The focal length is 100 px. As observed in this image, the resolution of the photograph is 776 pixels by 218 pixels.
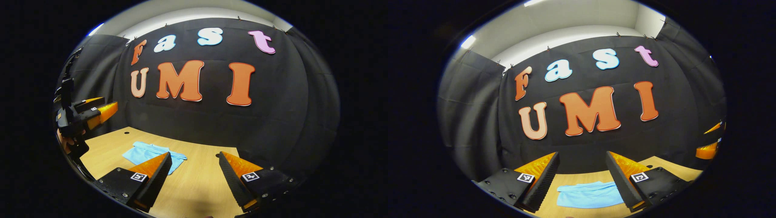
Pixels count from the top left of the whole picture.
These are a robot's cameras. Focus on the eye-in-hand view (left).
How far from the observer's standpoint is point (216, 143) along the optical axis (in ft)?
2.112

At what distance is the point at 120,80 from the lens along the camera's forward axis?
766 mm

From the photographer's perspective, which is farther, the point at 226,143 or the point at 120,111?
the point at 120,111

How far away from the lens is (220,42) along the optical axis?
18.36 inches

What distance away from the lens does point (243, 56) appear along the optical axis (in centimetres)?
45.0

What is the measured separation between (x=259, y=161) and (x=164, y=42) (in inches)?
49.75

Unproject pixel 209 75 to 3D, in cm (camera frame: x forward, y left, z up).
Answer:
(54.6, -8.9, 24.6)

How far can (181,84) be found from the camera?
610 mm

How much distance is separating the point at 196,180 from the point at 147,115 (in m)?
0.678

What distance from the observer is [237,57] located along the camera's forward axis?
0.465m

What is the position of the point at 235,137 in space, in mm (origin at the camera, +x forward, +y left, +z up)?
(591, -276, -196)

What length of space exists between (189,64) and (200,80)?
0.146m

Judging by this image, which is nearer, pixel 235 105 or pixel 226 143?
pixel 235 105

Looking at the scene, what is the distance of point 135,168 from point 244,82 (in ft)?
2.005

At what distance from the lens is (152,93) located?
707 millimetres

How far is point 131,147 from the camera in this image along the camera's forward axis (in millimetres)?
505

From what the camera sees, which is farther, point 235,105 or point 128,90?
point 128,90
